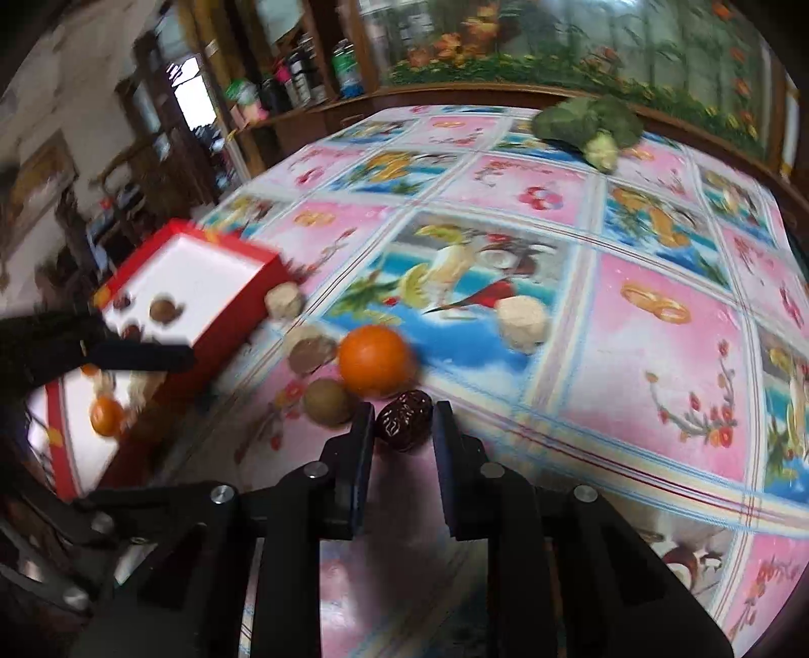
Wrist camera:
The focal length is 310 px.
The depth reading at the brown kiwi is 13 cm.
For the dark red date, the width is 3 cm.
